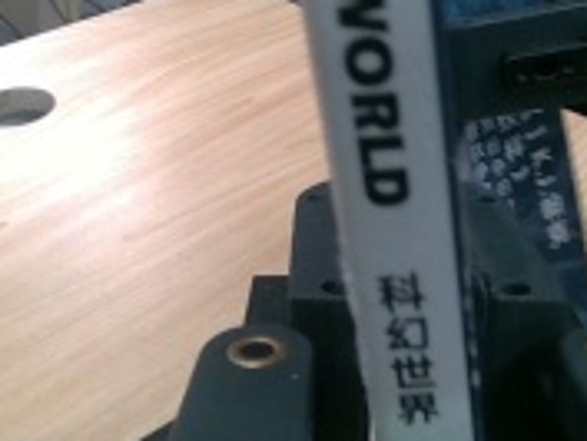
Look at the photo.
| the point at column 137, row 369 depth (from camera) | 29.9 cm. |
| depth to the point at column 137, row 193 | 38.9 cm. |
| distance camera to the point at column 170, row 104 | 46.1 cm. |
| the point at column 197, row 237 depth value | 36.3 cm. |
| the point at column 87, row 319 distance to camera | 32.0 cm. |
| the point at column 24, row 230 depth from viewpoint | 36.4 cm. |
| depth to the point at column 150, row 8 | 57.6 cm. |
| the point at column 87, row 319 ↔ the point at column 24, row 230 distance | 7.4 cm. |
